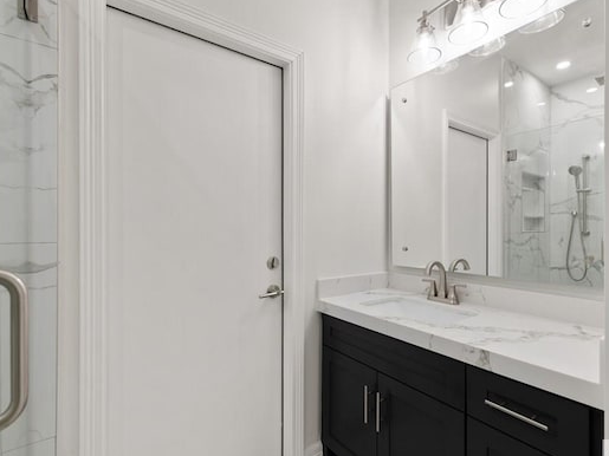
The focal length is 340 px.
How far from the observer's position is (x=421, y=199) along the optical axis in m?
1.90

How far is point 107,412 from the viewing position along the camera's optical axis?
120cm

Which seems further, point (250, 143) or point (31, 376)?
point (250, 143)

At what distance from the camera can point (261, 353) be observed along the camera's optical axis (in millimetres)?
1667

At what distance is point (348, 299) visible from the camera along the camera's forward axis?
1.77 meters

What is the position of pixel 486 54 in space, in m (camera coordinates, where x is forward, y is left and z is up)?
(1.59, -0.86, 0.82)

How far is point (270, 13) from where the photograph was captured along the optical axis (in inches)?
63.4

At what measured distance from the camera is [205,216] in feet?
4.87

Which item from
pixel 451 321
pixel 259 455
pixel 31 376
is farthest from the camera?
pixel 259 455

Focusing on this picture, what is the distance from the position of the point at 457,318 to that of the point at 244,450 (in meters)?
1.16

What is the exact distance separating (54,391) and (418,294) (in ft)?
5.38

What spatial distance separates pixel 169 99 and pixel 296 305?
1084 millimetres

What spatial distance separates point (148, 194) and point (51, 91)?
0.44 metres

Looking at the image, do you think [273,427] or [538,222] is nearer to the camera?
[538,222]

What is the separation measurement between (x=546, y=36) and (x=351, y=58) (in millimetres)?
925

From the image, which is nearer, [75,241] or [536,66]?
[75,241]

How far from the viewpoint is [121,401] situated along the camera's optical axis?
1296 millimetres

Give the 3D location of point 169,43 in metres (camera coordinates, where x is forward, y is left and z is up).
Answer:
(1.39, 0.55, 0.75)

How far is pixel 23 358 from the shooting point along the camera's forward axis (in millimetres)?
644

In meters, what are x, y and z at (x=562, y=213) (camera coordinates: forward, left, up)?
(1.35, -1.04, 0.06)

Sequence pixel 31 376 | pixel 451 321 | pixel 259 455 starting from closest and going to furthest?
pixel 31 376 → pixel 451 321 → pixel 259 455

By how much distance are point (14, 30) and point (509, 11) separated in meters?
1.87

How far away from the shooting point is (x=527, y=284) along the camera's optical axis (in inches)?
57.2
